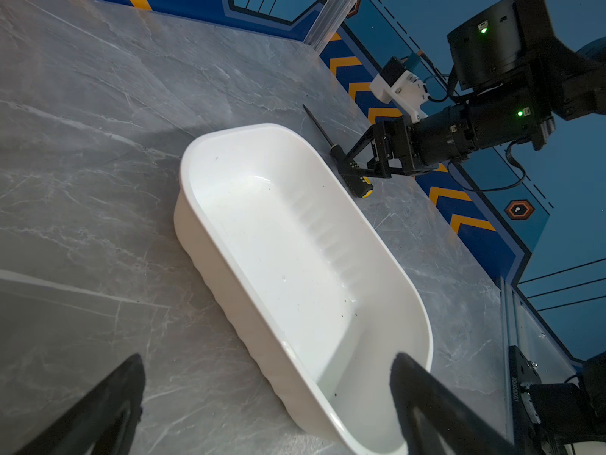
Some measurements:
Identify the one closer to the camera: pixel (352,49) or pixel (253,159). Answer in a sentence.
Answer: Pixel (253,159) is nearer.
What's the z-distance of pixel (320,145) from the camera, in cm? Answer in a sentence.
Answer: It's 43.2 centimeters away.
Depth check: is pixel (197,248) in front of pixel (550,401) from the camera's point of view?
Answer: Yes.
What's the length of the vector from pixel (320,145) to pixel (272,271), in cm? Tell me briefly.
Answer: Best guess: 25.8 centimeters.
